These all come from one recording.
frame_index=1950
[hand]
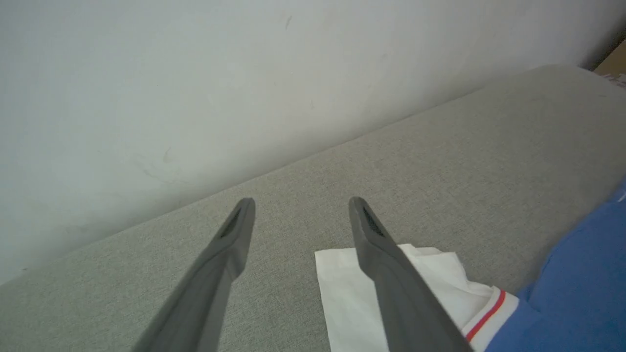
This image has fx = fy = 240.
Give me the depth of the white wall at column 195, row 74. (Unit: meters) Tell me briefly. The depth is 0.274 m.
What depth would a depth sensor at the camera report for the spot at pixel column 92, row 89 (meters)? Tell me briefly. Looks like 0.241 m.
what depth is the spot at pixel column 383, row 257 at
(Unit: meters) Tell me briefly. The camera is 0.074 m from the spot at pixel column 383, row 257.
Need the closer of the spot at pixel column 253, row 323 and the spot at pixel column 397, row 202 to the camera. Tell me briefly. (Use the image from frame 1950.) I'd say the spot at pixel column 253, row 323.
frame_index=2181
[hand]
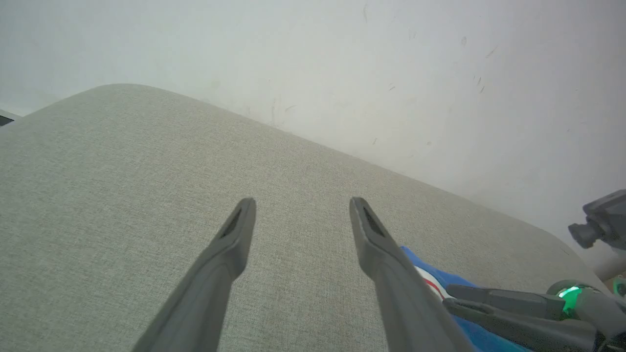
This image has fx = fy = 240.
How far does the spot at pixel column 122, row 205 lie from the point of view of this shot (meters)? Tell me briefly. Somewhere near 0.230 m.
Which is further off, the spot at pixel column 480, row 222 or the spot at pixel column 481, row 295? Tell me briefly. It would be the spot at pixel column 480, row 222.
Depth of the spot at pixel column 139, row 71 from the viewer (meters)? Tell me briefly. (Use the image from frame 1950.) Estimated at 0.247 m.
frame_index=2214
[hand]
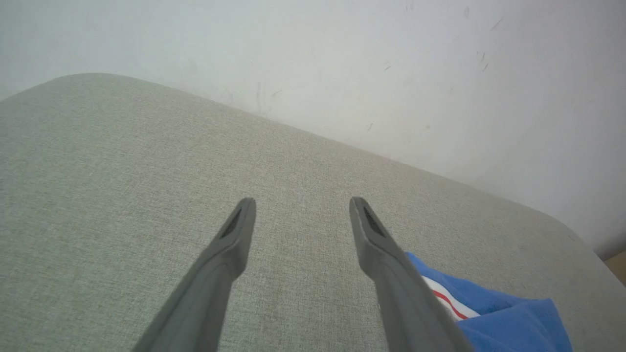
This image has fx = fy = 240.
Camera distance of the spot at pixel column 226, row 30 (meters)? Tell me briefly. Looks like 0.465 m.
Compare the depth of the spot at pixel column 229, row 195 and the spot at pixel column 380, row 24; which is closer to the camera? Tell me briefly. The spot at pixel column 229, row 195 is closest.
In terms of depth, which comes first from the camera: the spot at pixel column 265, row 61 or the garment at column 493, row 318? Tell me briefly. The garment at column 493, row 318, it seems.
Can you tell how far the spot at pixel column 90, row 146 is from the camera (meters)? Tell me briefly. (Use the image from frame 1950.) 0.286 m from the camera.
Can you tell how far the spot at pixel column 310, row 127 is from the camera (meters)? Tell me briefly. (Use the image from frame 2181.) Depth: 0.617 m.
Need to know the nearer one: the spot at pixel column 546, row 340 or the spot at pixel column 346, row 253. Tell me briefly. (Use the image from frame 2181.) The spot at pixel column 546, row 340, I think.
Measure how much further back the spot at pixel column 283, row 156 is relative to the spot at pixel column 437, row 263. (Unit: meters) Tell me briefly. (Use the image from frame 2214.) The gap is 0.071 m.
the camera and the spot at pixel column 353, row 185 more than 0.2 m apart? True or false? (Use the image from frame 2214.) True
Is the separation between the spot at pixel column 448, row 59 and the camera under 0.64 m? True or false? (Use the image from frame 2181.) True
